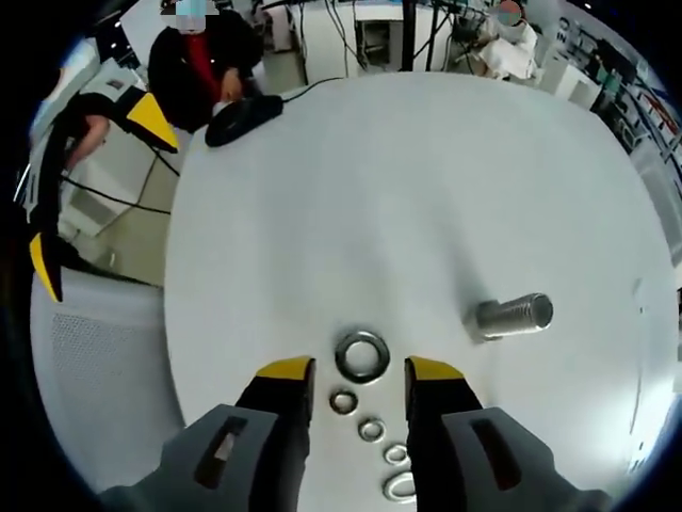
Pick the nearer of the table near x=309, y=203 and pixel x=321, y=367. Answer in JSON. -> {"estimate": "pixel x=321, y=367"}
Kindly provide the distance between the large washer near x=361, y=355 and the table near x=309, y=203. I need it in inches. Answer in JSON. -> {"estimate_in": 5.1}
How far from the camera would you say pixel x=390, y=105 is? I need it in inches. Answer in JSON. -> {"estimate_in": 9.0}
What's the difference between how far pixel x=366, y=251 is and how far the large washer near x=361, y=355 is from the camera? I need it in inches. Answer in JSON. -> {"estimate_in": 1.0}
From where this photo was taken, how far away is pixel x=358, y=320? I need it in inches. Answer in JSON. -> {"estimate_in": 6.0}
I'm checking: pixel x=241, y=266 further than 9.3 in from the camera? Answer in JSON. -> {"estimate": false}
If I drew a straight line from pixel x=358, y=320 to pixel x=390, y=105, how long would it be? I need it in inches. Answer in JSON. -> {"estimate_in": 9.9}
